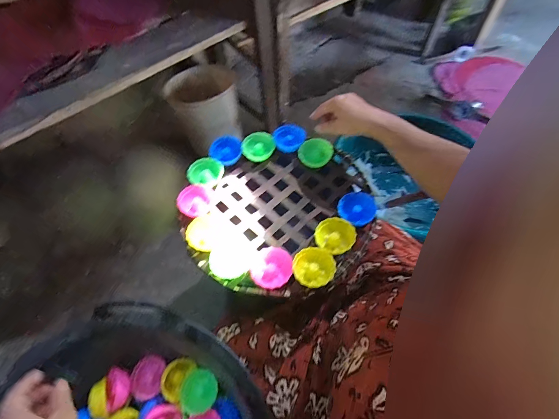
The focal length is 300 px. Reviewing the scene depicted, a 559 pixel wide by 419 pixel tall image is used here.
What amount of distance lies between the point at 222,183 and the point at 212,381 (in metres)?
0.342

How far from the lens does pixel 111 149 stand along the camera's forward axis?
100.2 centimetres

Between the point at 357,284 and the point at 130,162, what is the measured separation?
851mm

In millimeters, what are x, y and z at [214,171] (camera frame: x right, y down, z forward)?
(-123, -71, 572)

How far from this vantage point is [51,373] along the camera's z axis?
462 millimetres

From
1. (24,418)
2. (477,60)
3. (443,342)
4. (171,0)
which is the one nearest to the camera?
(443,342)

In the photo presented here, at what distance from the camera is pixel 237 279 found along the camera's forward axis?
450 millimetres

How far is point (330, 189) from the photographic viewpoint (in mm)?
560

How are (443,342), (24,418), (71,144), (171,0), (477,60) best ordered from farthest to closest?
(477,60) > (71,144) > (171,0) > (24,418) > (443,342)

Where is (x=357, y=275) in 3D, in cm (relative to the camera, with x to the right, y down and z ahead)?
(15.6, 13.2, 60.8)

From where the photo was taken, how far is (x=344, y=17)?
4.630 feet

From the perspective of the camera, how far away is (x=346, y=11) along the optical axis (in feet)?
4.454

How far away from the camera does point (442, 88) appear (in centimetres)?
121.6

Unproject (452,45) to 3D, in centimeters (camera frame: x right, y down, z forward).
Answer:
(83.8, -79.4, 146.4)

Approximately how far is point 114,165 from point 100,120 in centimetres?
14.5

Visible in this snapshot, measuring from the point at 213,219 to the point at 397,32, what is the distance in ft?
4.185

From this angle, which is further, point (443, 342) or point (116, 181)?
point (116, 181)

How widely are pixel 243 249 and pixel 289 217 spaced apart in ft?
0.323

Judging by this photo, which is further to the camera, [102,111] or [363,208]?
[102,111]

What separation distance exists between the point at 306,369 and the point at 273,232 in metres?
0.236

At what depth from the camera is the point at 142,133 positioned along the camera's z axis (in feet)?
3.320

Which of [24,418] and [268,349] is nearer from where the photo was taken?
[24,418]

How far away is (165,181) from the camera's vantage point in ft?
3.584
